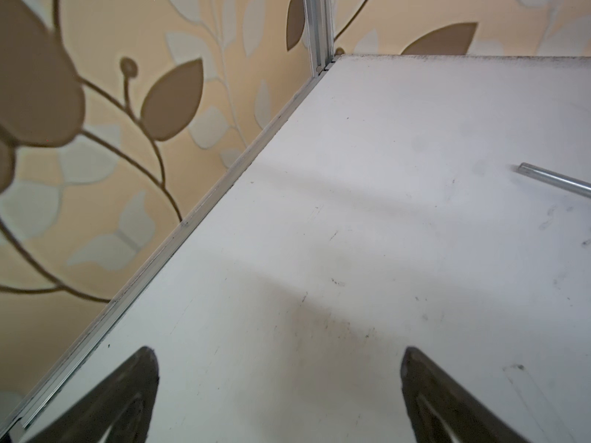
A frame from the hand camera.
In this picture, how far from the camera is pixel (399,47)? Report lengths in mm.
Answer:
It's 435 millimetres away.
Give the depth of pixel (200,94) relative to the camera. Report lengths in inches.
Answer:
It's roughly 12.1 inches from the lens.
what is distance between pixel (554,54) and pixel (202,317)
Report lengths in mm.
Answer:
That's roughly 538 millimetres.
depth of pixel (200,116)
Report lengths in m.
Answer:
It's roughly 0.316 metres from the lens.
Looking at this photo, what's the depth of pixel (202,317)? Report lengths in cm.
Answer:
It's roughly 21.4 centimetres from the lens.
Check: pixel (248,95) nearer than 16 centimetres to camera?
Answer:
no
